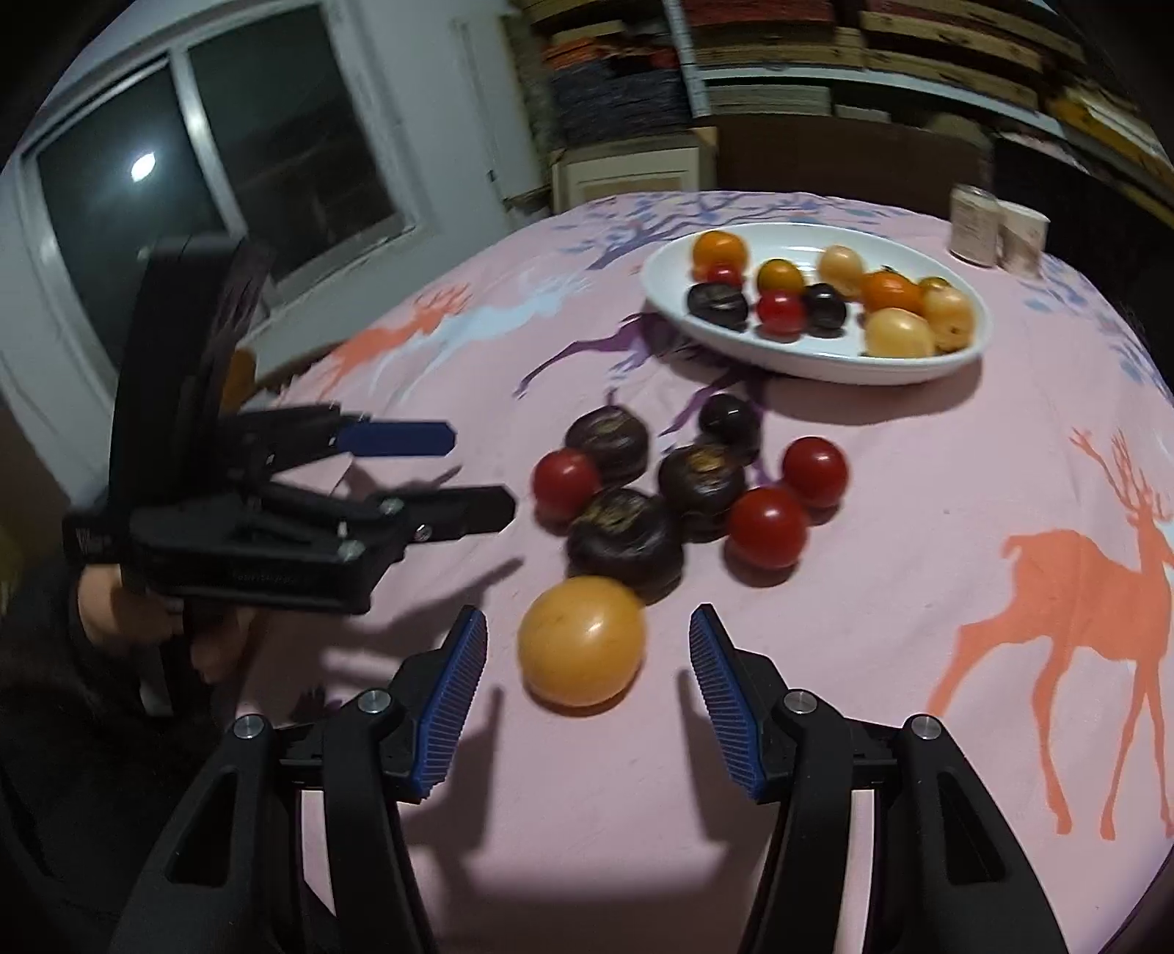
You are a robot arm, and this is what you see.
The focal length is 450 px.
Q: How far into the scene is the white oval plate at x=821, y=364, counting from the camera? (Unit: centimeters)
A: roughly 19.0 centimeters
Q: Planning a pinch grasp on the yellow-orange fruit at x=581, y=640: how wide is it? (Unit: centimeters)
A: roughly 4.1 centimeters
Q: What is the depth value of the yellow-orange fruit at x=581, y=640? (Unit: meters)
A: roughly 0.129 meters
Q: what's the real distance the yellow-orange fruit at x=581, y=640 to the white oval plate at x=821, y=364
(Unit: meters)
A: roughly 0.168 meters
